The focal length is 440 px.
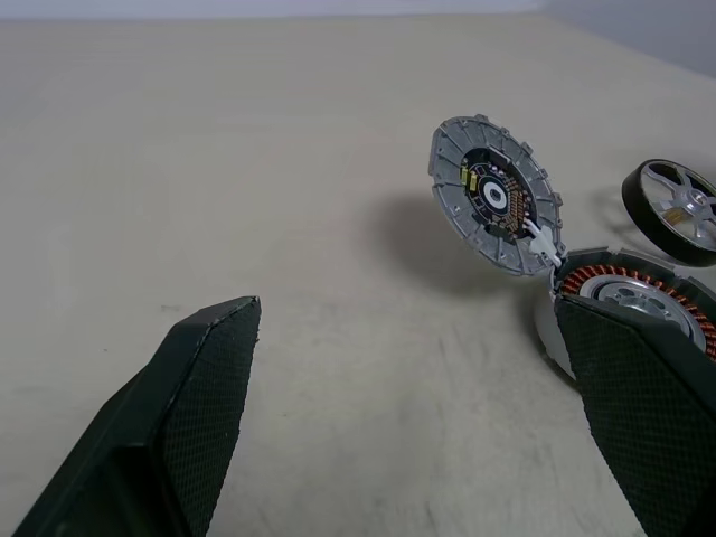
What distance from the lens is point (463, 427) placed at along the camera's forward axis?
0.547ft

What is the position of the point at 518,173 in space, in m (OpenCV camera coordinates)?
(0.086, -0.051, 0.234)

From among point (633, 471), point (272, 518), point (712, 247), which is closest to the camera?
point (633, 471)

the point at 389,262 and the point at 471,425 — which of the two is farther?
the point at 389,262

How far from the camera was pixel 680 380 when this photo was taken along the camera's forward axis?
0.208 ft

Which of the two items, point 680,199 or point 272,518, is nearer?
point 272,518

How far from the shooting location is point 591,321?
3.45 inches

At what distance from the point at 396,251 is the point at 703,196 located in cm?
20.4

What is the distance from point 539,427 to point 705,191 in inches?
9.20

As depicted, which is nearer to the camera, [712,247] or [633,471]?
[633,471]

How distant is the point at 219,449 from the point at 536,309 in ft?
0.592

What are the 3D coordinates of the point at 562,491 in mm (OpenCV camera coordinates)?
(72, 78, 152)

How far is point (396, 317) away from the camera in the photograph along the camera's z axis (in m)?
0.205

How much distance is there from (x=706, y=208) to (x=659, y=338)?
268 millimetres

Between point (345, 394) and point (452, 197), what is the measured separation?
9.7 cm

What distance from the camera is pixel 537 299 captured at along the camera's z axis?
22.4 centimetres

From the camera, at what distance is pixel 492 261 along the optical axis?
0.190 metres

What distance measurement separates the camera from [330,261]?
0.227 meters

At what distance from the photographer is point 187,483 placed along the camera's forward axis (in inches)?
2.50

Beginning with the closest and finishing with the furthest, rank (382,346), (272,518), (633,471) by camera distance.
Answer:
(633,471), (272,518), (382,346)

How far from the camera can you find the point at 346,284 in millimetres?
215

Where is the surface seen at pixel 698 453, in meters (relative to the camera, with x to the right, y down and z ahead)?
(0.047, 0.026, 0.060)
